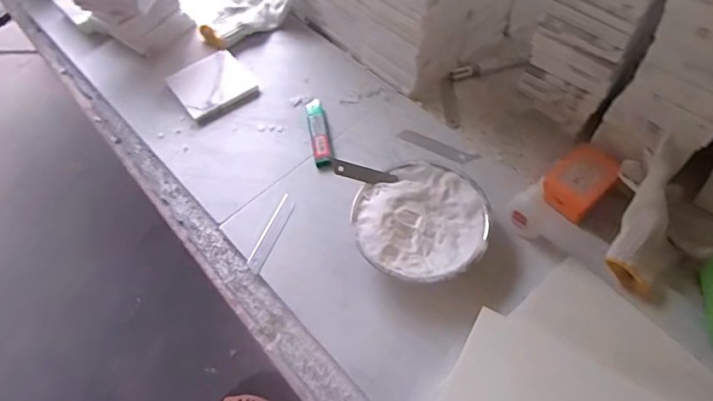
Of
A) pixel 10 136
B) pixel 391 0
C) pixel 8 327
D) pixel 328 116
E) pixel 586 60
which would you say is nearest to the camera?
pixel 586 60

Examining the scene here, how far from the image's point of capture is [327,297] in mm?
537

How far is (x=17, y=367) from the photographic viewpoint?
1.426 metres

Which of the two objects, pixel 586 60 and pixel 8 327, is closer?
pixel 586 60

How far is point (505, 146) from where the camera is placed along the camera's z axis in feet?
2.068

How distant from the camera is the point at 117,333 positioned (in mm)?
1435

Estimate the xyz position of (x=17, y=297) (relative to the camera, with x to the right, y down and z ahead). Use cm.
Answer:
(-103.6, 29.6, 155.5)

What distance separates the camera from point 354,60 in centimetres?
73.5

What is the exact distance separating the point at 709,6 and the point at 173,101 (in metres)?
0.646

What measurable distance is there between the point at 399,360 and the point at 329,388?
2.96 inches

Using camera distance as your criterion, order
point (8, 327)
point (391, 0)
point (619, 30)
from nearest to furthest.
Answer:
point (619, 30) < point (391, 0) < point (8, 327)

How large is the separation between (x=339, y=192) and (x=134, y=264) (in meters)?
1.133

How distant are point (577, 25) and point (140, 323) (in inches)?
54.62

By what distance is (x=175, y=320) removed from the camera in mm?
1428

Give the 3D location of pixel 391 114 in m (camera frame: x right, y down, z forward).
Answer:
(0.050, -0.120, 0.662)

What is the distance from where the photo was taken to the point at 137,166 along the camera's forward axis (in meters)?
0.669

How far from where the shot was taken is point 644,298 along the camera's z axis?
0.490m

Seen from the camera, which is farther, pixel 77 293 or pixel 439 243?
pixel 77 293

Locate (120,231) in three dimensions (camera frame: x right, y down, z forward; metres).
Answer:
(-0.737, 0.095, 1.561)

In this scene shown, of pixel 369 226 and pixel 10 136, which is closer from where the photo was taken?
pixel 369 226

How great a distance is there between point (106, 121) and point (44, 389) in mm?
1030

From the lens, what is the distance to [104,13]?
724mm

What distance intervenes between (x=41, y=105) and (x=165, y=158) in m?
1.573
